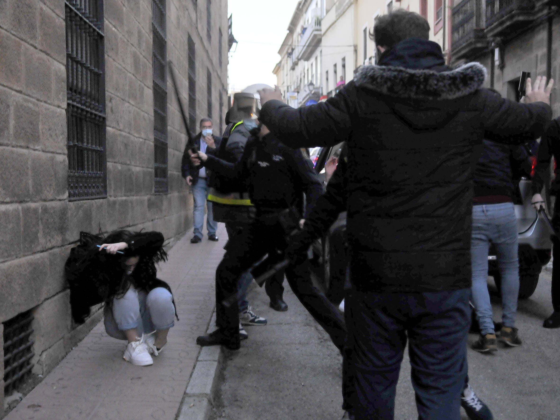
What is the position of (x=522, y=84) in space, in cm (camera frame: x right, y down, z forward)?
(108, -56, 287)

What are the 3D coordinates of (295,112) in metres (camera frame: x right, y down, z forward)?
(0.06, -0.35, 2.32)

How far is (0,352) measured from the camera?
327 cm

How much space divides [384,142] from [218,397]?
7.59 feet

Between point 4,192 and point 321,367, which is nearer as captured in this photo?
point 4,192

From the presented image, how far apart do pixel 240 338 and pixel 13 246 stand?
1.95 meters

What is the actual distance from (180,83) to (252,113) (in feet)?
20.8

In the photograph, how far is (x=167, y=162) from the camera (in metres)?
9.73

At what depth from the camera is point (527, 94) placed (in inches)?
99.6

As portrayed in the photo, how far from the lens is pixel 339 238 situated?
592cm

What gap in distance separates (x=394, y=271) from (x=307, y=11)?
180 ft

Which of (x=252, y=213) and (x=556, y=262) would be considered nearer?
(x=252, y=213)

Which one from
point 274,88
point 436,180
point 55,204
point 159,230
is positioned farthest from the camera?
point 159,230

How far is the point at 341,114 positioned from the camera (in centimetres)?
223

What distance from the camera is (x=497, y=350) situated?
4.73m

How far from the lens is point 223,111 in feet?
77.8

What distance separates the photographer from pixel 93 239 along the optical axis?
4.60 metres

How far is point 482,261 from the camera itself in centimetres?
446

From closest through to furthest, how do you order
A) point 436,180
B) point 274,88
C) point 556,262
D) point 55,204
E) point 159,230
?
point 436,180 < point 274,88 < point 55,204 < point 556,262 < point 159,230

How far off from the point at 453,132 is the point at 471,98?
14 cm

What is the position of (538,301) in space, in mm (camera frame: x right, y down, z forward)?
(2564, 904, 6376)

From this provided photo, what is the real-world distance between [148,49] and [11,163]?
4488 mm

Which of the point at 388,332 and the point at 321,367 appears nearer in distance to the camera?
the point at 388,332
